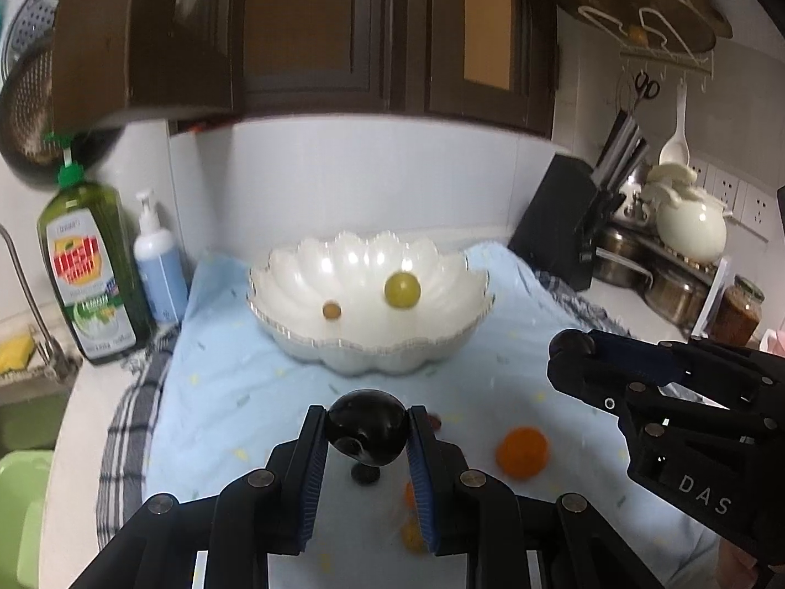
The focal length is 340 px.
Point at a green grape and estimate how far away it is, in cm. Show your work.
Pixel: (402, 290)
Opposite edges: (402, 271), (402, 309)
Size in the image = 309 - 271 = 38 px
Physical size: about 4.9 cm
Distance from the camera = focal length * physical size / size in the image = 340 * 4.9 / 38 = 43.8 cm
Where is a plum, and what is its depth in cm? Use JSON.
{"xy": [367, 427], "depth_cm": 11.0}
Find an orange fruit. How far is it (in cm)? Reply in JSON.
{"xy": [521, 450], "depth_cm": 23.7}
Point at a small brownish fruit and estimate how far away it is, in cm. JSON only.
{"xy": [332, 311], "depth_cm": 41.5}
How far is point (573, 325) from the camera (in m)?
0.429
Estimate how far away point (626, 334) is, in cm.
42.2
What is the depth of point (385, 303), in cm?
45.7
